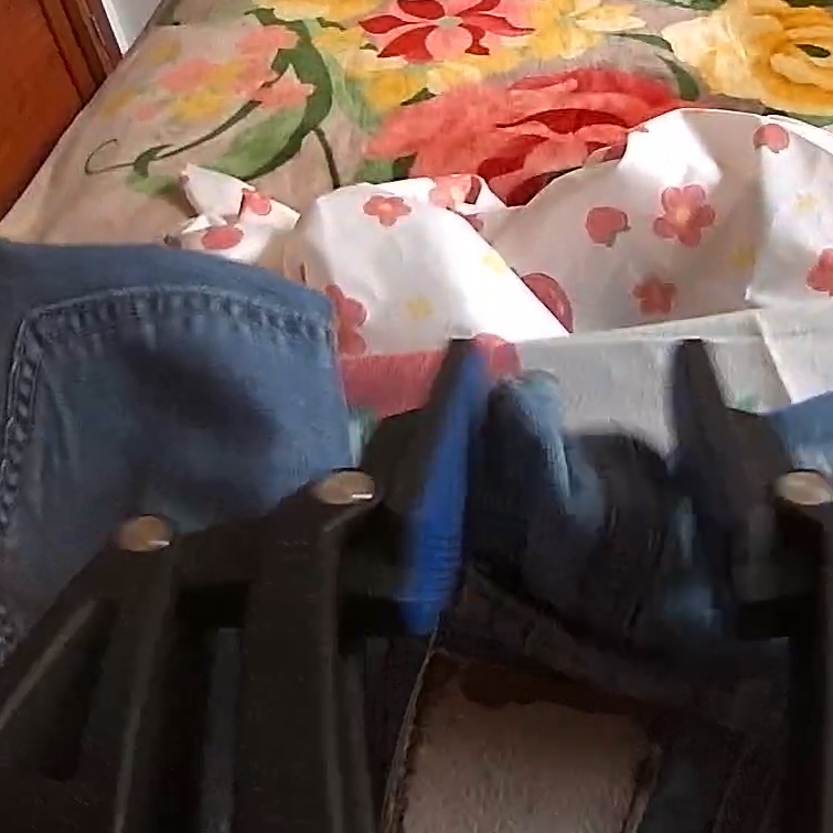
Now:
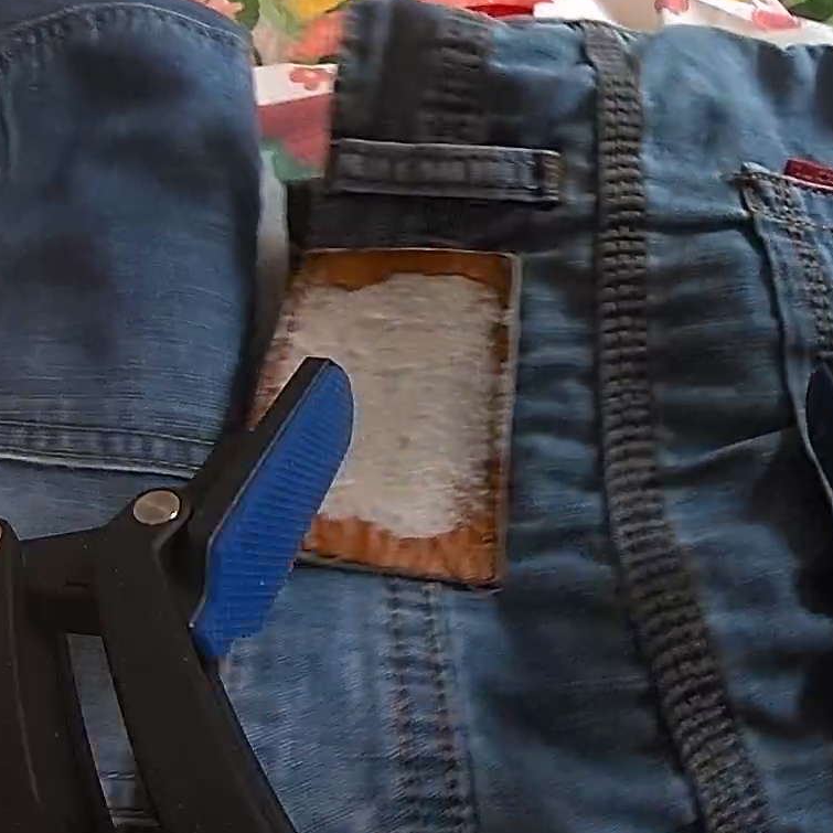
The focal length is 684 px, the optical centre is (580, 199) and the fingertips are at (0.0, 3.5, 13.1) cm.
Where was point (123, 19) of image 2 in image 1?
[180, 313]
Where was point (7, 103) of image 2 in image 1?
[55, 388]
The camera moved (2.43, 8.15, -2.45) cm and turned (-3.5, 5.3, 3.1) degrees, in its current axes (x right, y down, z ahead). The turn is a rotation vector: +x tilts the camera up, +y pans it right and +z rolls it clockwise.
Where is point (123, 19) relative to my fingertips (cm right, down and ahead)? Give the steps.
Match in image 1: (180, 313)
Lens distortion: too large to triangulate
Depth by eye ≈ 17.2 cm
Right of the camera ≈ -14.2 cm
Down from the camera ≈ -5.6 cm
Offset = (right, down, depth) - fingertips = (-14.2, -5.6, 17.2) - (0.0, 3.5, 13.1) = (-14.2, -9.1, 4.1) cm
Between the fingers? no
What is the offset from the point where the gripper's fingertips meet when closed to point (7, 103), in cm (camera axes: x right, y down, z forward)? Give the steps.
Match in image 1: (55, 388)
Lens distortion: too large to triangulate
Depth by eye ≈ 15.6 cm
Right of the camera ≈ -17.9 cm
Down from the camera ≈ -3.0 cm
Offset = (right, down, depth) - fingertips = (-17.9, -3.0, 15.6) - (0.0, 3.5, 13.1) = (-17.9, -6.5, 2.5) cm
Between the fingers? no
